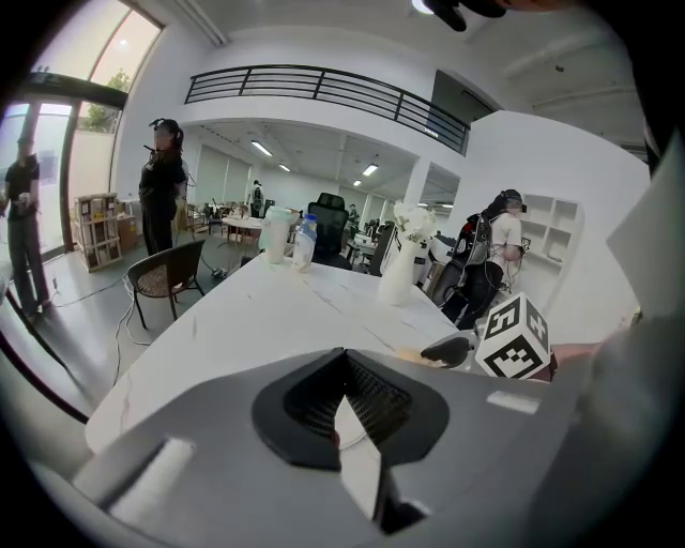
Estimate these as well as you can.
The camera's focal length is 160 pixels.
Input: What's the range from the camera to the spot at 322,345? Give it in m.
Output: 0.277 meters
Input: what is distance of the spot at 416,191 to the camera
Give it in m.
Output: 2.676 meters
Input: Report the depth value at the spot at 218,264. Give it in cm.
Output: 198.5 centimeters
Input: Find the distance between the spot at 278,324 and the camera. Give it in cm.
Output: 29.5 centimeters
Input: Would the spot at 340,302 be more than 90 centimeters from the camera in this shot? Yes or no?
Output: no
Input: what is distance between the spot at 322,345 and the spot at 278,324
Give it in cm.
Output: 9.5 centimeters
